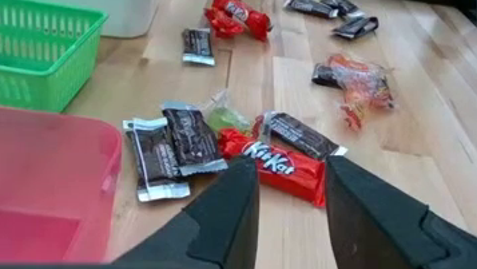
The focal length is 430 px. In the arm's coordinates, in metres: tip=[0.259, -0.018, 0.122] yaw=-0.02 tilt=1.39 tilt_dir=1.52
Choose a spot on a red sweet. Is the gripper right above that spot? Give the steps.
Red sweet: pixel (270, 159)
Where the gripper would land: below the picture
Gap right in the picture ≈ 0.019 m
Gap up in the picture ≈ 0.147 m
Picture right, in the arm's axes = (cos(yaw), sin(yaw)) = (cos(-0.02), sin(-0.02)) = (1.000, -0.020)
Picture up, in the arm's axes = (-sin(yaw), cos(yaw)) = (0.020, 1.000)
Move = gap right * picture right + gap up * picture up = 0.019 * (1.000, -0.020) + 0.147 * (0.020, 1.000) = (0.022, 0.147) m
New position = tip + move = (0.259, -0.018) + (0.022, 0.147) = (0.281, 0.129) m
Length of the move = sqrt(0.022^2 + 0.147^2) = 0.149 m
Lined up (within 0.02 m)? 0.149 >= 0.02, so no
